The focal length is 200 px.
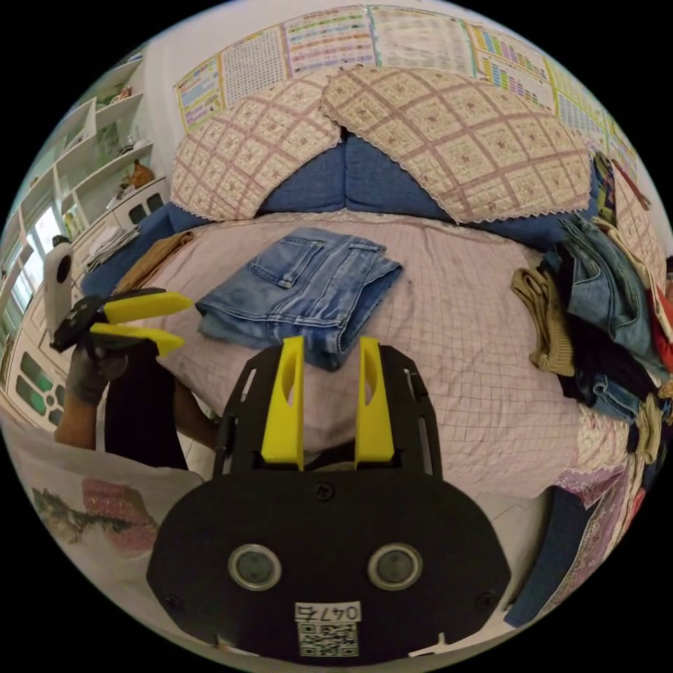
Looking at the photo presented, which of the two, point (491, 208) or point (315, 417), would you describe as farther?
point (491, 208)

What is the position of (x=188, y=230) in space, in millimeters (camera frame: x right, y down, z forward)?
(-731, -539, 694)

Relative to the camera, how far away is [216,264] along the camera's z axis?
0.43m

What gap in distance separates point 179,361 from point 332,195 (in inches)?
24.03

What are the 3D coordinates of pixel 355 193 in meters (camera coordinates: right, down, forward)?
(0.052, -0.445, 0.495)

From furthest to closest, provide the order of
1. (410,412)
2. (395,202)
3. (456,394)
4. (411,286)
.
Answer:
(395,202), (411,286), (456,394), (410,412)

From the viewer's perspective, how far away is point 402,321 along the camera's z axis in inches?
10.70

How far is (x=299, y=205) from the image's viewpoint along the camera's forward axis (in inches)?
21.42

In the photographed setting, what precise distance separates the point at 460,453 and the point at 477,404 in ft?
0.20

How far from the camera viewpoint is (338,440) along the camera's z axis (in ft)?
0.69

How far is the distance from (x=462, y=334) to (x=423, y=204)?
408 millimetres

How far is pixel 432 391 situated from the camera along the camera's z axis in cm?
21.2

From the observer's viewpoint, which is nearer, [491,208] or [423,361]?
[423,361]

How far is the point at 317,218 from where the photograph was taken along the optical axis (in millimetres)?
529

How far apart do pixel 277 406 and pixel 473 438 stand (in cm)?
22.9

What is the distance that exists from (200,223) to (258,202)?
1.202 feet

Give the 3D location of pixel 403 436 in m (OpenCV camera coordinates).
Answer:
(0.024, 0.035, 0.065)

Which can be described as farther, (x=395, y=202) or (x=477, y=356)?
(x=395, y=202)

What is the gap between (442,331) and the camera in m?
0.26

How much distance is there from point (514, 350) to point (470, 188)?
41.9cm

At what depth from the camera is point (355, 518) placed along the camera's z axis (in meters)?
0.04

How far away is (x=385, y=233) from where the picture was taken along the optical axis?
16.67 inches

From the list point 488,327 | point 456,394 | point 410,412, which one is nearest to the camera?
point 410,412
